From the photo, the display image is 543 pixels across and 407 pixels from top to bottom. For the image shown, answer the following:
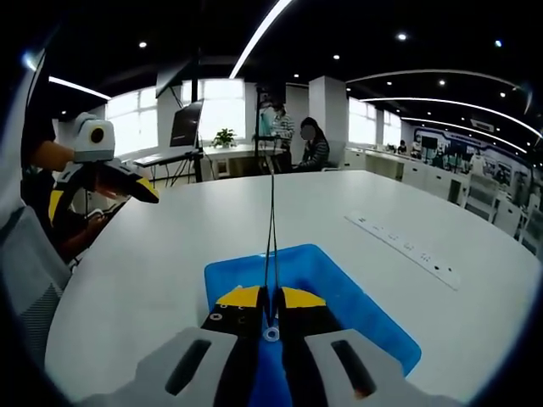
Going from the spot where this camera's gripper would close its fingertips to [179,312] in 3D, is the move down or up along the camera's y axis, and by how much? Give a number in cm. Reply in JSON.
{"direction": "down", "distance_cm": 5.3}

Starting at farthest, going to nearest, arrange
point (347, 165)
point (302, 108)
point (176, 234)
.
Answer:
point (302, 108)
point (347, 165)
point (176, 234)

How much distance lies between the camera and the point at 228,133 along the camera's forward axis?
2.92 meters

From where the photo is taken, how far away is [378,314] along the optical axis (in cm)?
10.2

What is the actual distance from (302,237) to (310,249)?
115 mm

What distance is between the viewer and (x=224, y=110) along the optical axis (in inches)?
149.94

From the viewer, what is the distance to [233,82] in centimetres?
360.3

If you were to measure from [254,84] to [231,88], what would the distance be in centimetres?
61.0

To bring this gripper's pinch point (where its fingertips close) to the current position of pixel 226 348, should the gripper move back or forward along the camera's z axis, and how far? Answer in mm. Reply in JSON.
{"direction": "back", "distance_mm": 79}

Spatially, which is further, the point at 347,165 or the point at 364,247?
the point at 347,165

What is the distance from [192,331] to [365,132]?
6.13 m

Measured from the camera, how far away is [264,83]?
1.61 m

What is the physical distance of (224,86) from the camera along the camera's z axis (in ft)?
11.71

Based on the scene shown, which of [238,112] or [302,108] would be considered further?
[302,108]

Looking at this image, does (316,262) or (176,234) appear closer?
(316,262)

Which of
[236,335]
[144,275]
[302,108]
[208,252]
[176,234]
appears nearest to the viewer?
[236,335]

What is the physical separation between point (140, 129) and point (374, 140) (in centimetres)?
696.9

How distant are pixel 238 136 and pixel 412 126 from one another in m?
6.43

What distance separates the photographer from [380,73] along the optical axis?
252.5 centimetres

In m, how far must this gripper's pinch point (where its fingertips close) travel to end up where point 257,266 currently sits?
0.05

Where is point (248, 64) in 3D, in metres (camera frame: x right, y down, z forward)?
(-0.550, -3.236, 3.049)

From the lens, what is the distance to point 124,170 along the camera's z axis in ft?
0.66

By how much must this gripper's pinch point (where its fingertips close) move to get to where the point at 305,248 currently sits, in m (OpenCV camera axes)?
(0.033, -0.017, 0.066)

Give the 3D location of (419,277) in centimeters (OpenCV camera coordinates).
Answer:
(21.8, 10.4, 18.3)

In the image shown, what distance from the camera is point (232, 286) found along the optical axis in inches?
6.56

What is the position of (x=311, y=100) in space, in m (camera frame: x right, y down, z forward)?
(0.995, -2.719, 3.885)

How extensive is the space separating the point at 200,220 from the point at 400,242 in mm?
408
